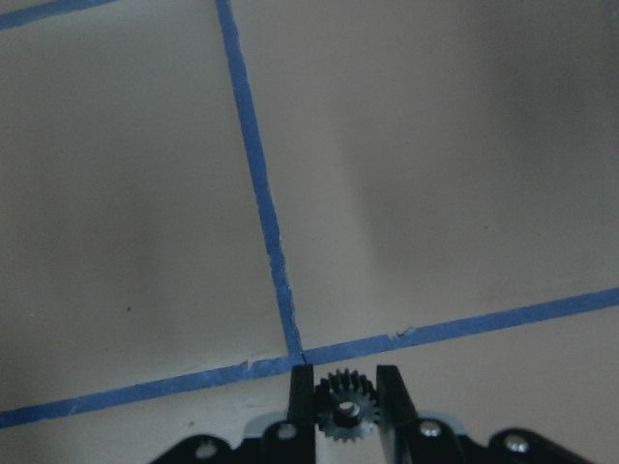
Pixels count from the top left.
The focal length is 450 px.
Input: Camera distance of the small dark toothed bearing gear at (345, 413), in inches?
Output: Close to 5.8 inches.
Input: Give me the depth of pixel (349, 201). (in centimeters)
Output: Looks like 25.9 centimeters.
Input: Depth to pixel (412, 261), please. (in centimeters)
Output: Depth: 25.7 centimeters.
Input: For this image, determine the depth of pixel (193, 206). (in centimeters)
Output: I'd estimate 26.3 centimeters.
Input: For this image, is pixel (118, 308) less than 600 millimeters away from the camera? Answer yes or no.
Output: Yes
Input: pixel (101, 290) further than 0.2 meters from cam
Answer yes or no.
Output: Yes
